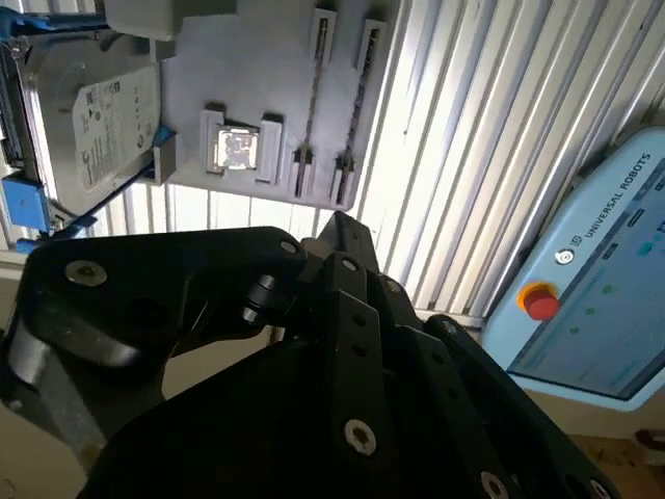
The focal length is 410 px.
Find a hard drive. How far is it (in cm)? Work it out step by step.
Pixel: (79, 96)
Endpoints: (77, 32), (84, 212)
Size in the image = sqrt((84 - 77)^2 + (212 - 32)^2) = 180 px
Actual size ≈ 9.8 cm
Depth = focal length * actual size / size in the image = 410 * 9.8 / 180 = 22.3 cm
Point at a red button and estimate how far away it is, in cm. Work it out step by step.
Pixel: (541, 304)
Endpoints: (541, 288), (541, 319)
Size in the image = 319 - 288 = 31 px
Actual size ≈ 3.0 cm
Depth = focal length * actual size / size in the image = 410 * 3.0 / 31 = 39.7 cm
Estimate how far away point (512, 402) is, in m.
0.09
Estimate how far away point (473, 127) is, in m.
0.35
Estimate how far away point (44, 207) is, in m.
0.21
